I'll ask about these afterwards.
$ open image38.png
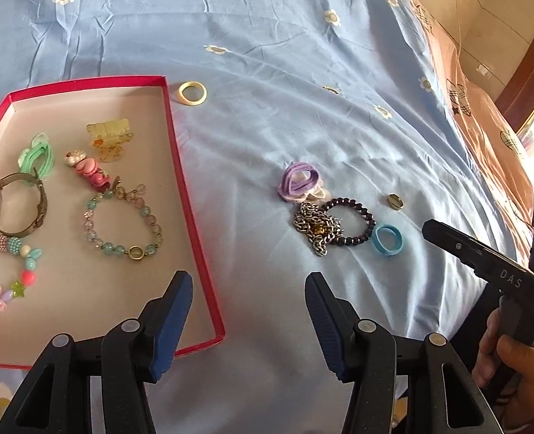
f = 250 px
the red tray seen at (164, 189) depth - 0.194 m
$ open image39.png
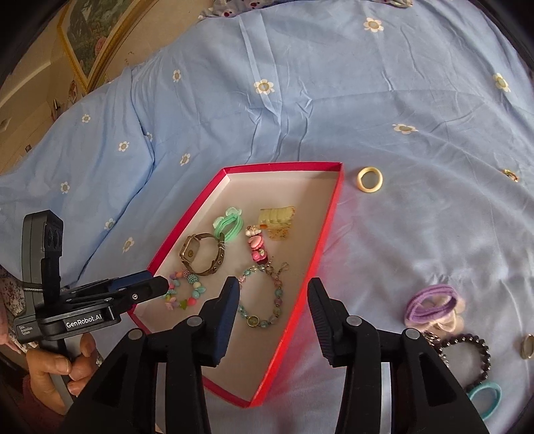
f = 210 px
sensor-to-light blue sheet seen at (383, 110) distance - 0.313 m
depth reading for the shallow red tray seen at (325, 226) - 0.197 m
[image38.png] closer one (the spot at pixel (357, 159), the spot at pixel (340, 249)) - The spot at pixel (340, 249)
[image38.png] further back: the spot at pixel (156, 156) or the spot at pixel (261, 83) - The spot at pixel (261, 83)
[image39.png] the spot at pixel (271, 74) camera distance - 0.393 m
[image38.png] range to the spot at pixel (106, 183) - 0.174 m
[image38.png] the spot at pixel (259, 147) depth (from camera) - 0.262 m
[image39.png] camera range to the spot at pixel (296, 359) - 0.141 m
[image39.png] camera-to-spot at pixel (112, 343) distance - 0.224 m
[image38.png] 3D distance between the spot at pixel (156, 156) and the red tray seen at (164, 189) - 0.040 m
